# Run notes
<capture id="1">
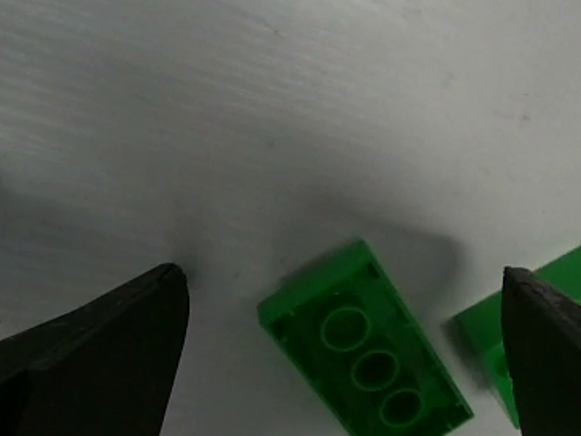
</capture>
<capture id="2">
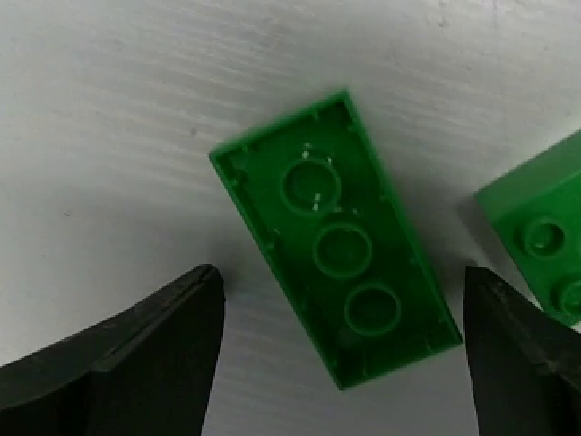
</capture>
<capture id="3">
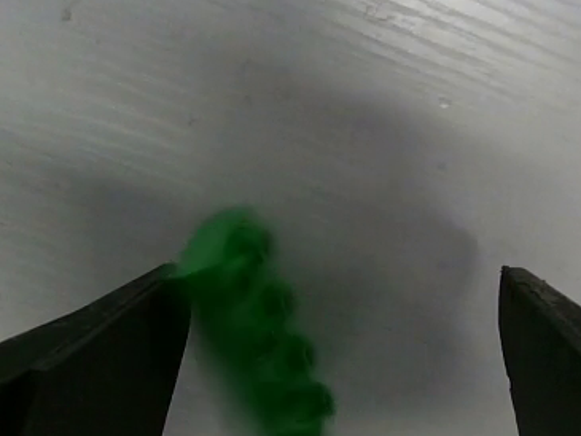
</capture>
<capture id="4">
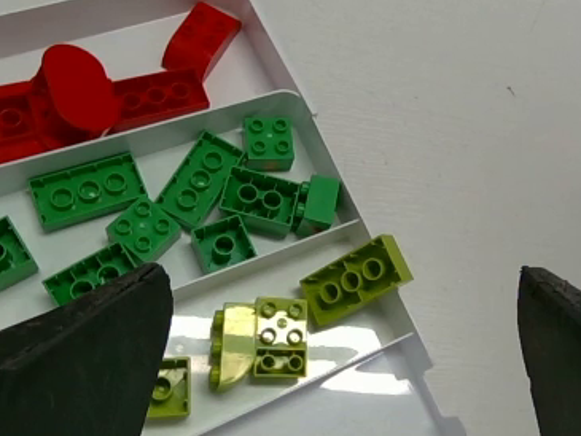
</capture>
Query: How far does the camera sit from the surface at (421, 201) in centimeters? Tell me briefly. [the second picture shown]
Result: It's about 14.2 centimeters away.
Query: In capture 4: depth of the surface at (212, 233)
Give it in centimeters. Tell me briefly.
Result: The camera is 40.3 centimeters from the surface at (212, 233).
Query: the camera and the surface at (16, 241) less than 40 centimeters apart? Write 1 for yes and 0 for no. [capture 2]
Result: 1
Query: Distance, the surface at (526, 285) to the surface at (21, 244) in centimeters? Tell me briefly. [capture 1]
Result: About 11.1 centimeters.
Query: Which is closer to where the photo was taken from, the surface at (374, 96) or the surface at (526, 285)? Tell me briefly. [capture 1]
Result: The surface at (526, 285), it seems.
